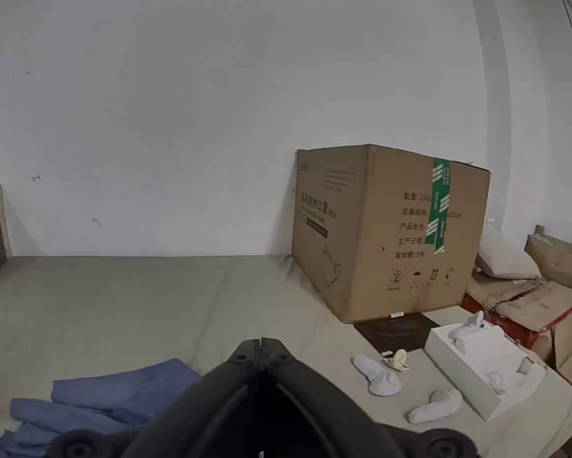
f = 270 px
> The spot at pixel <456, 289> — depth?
Looks like 83.5 cm.
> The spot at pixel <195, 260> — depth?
Looks like 111.9 cm.
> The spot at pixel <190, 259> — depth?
Looks like 112.7 cm.
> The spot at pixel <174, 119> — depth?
Looks like 101.5 cm.
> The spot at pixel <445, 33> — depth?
Looks like 122.6 cm.
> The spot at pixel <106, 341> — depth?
Looks like 51.3 cm.
